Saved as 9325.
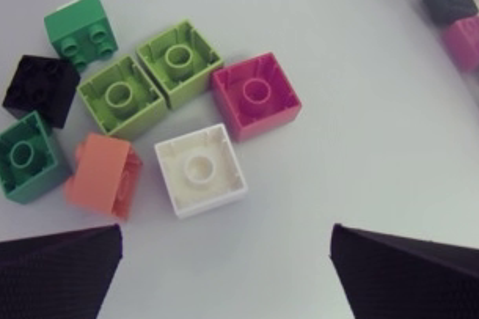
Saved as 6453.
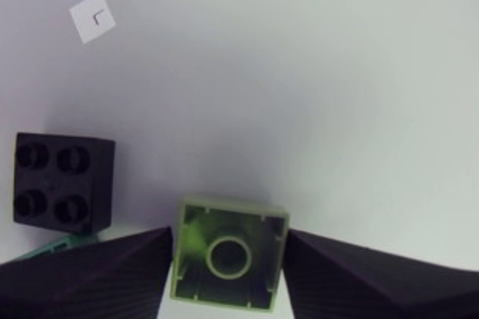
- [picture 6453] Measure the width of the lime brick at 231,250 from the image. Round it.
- Close to 0.04 metres.
